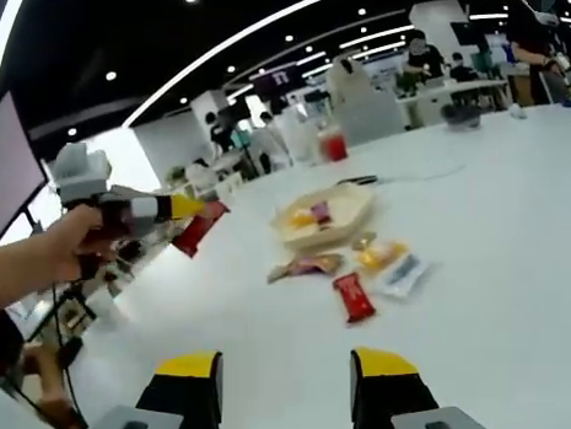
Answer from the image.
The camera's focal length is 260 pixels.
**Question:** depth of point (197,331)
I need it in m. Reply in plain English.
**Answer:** The camera is 0.353m from point (197,331).

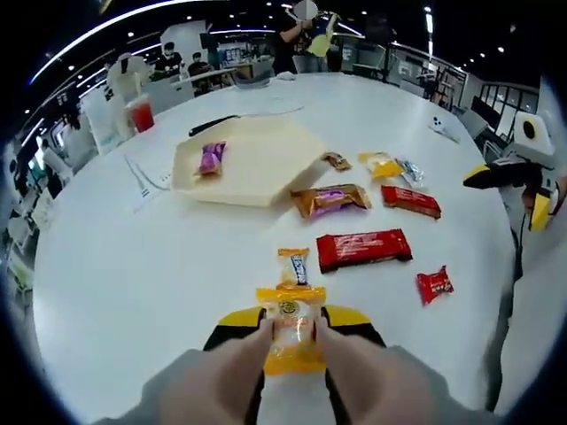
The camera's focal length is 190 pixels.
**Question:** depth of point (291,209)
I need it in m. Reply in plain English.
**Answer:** The camera is 0.200m from point (291,209).

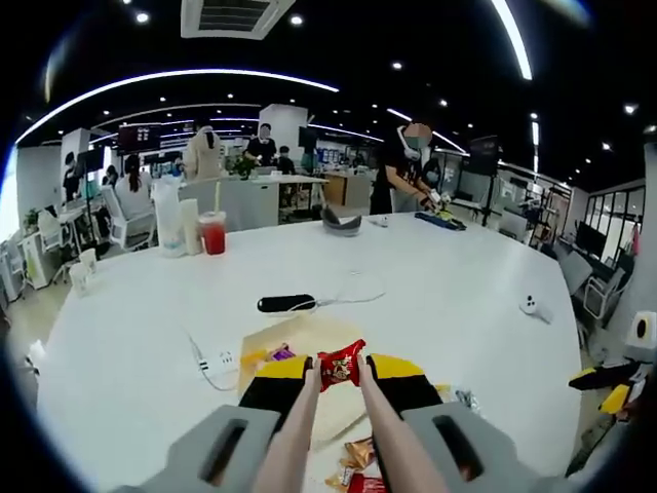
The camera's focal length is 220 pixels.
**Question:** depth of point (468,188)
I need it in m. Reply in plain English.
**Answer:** The camera is 5.074m from point (468,188).

